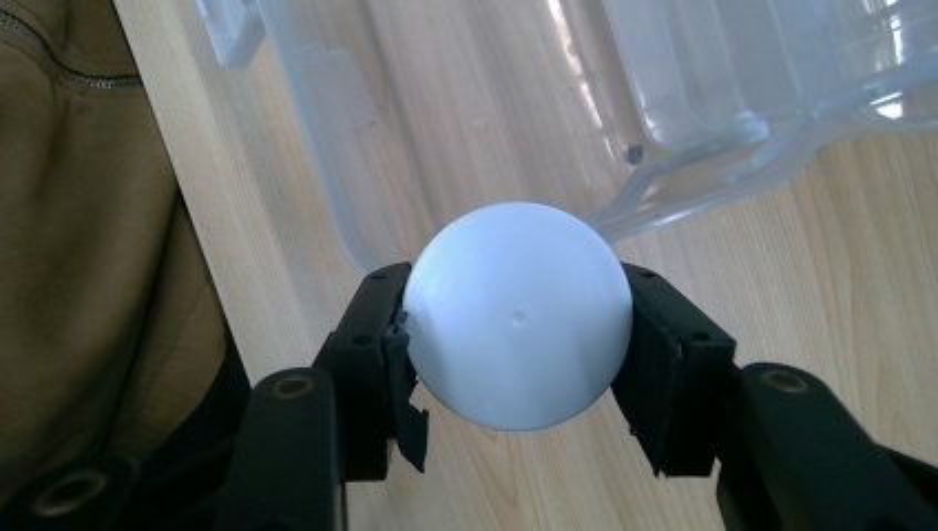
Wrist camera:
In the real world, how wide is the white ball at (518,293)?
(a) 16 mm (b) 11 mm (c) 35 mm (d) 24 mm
(c)
